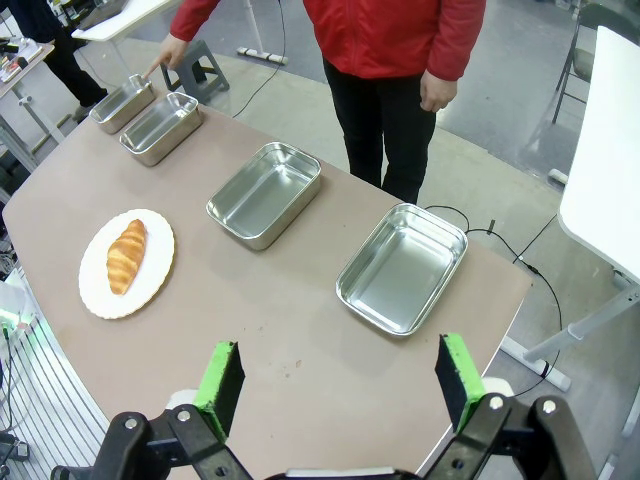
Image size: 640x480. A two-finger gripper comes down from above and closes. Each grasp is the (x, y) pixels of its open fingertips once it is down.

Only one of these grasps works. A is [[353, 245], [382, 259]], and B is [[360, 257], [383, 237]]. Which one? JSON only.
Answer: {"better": "A", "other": "too_narrow"}

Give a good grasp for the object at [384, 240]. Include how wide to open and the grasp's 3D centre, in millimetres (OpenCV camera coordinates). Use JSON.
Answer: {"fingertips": [[359, 238], [385, 256]], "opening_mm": 49, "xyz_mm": [78, 0, 546]}

